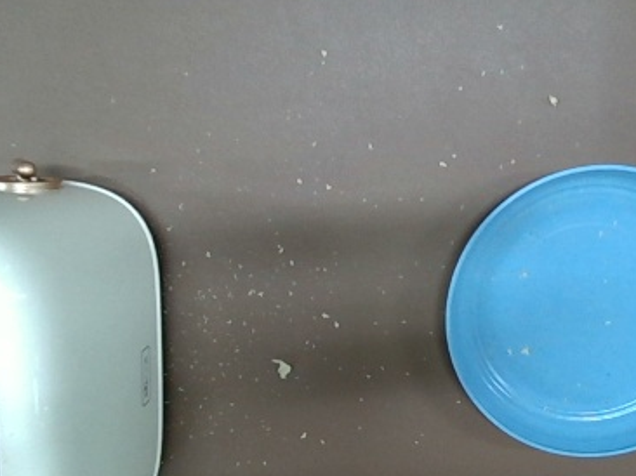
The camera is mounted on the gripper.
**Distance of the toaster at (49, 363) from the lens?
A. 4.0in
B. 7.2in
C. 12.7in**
C

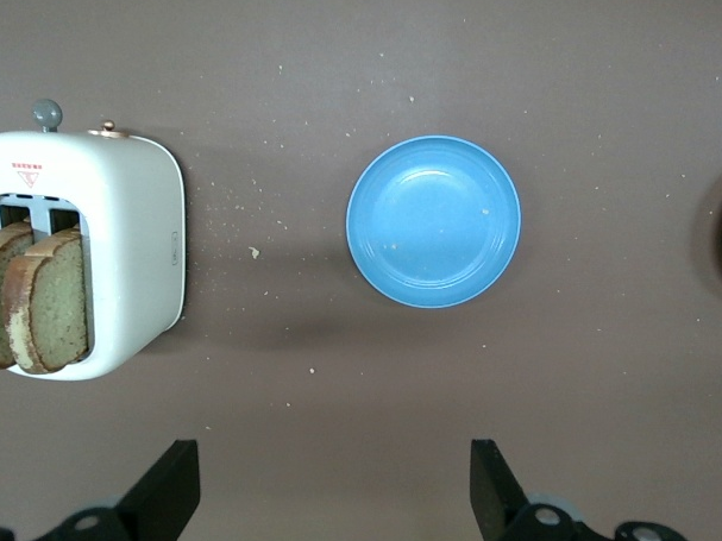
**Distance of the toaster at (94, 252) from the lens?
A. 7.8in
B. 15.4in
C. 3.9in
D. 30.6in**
B

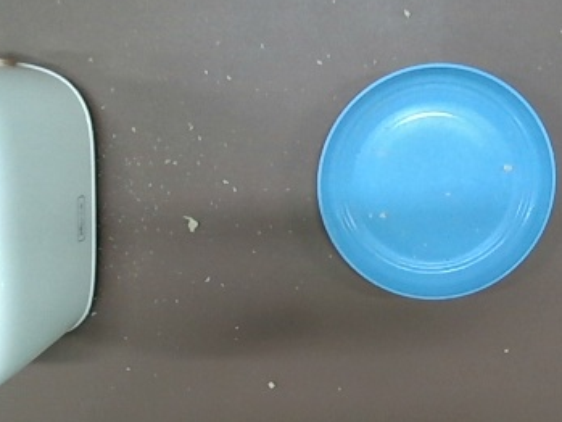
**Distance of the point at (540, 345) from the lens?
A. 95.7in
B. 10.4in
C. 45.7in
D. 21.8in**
D

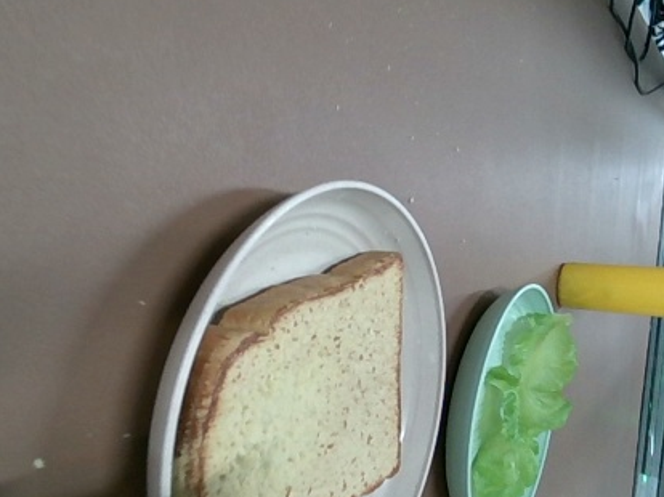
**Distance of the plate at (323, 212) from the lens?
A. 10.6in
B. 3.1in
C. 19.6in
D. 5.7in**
A

